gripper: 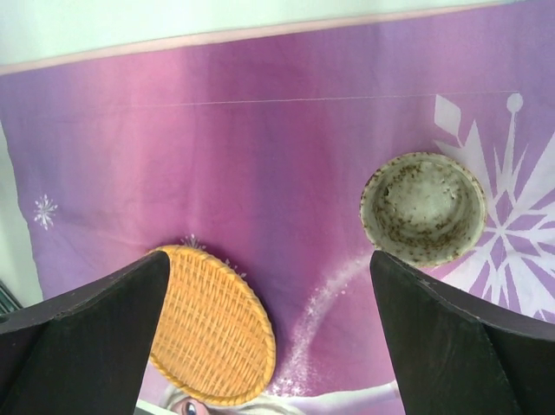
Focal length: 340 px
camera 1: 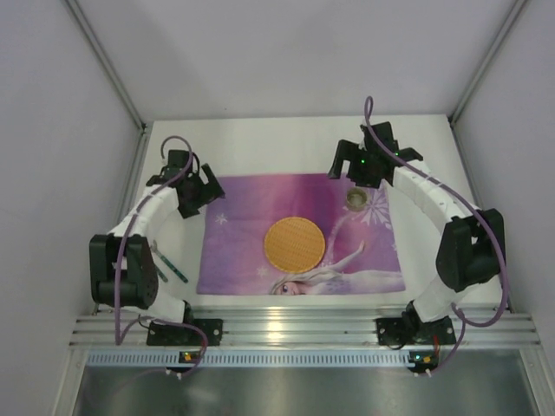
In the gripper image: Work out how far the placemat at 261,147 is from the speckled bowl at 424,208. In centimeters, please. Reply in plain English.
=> The estimated distance from the speckled bowl at 424,208 to the placemat at 261,147 is 13.2 cm.
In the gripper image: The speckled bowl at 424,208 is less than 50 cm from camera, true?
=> yes
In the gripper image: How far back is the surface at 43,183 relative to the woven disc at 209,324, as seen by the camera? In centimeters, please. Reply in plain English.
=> The surface at 43,183 is more remote from the camera than the woven disc at 209,324 by 5.8 cm.
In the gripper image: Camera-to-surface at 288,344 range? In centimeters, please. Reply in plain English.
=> The camera sees the surface at 288,344 at a depth of 31.7 cm.
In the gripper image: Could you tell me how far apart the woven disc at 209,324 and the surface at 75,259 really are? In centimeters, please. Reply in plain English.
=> The straight-line distance between the woven disc at 209,324 and the surface at 75,259 is 19.9 cm.
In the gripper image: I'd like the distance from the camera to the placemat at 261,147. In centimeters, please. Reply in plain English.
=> Looking through the camera, the placemat at 261,147 is about 27.6 cm away.
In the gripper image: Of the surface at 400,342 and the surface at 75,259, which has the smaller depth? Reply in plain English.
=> The nearer to the camera, of the surface at 400,342 and the surface at 75,259, is the surface at 400,342.
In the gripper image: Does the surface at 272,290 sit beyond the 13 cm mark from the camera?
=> yes
